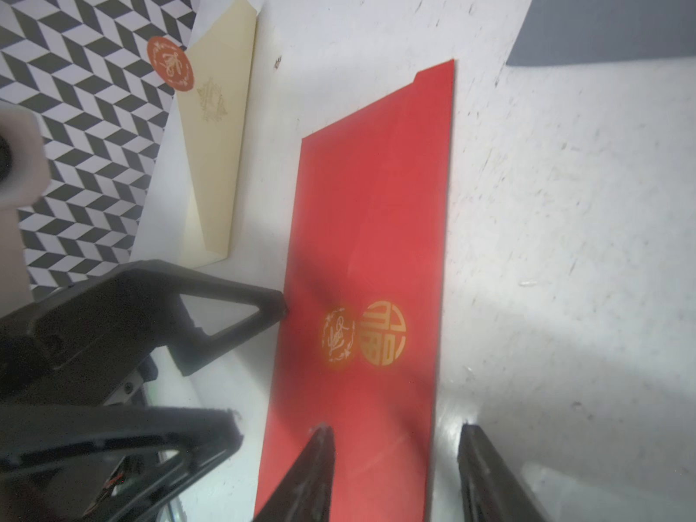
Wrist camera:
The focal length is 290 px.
Query: To crop the round orange seal @ (175, 68) out of the photo while keeping the gold seal @ (381, 334), which edge should you trim from: bottom or top?
Result: top
Query: After turning this image a quarter turn counterclockwise, is the round orange seal @ (175, 68) above or below the gold seal @ (381, 334)?
Result: below
Query: Moving straight from the camera at a steady speed, which of the gold seal @ (381, 334) or the round orange seal @ (175, 68) would be reached later?
Result: the round orange seal
Query: If objects were handed over in order from the top of the image to the bottom, which of the gold seal @ (381, 334) or the round orange seal @ (175, 68) would be handed over first?
Result: the round orange seal
Query: Which way, right or left in the image, would the round orange seal @ (175, 68) be shoved if the gold seal @ (381, 334) were pushed straight into it?
Result: left
